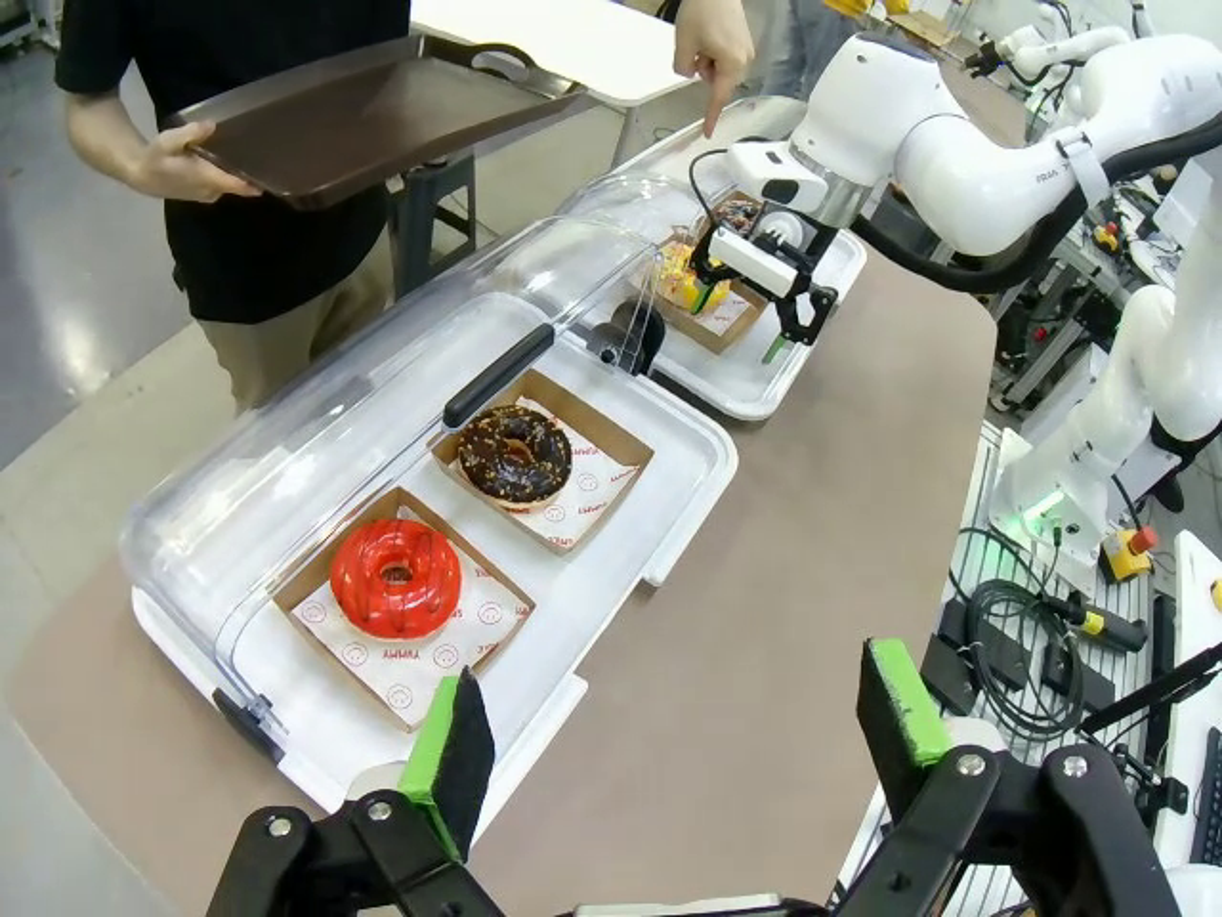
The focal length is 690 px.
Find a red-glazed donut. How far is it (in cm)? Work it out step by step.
Location: (396, 574)
Edges: (331, 579), (461, 579)
Apparent size = 461 - 331 = 130 px
True size ~ 9.5 cm
Depth = focal length * true size / apparent size = 690 * 9.5 / 130 = 50.4 cm
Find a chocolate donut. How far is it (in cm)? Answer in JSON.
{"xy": [516, 453], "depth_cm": 59.1}
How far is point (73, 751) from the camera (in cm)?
34.5
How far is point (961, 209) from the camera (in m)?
0.454
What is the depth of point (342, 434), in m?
0.560
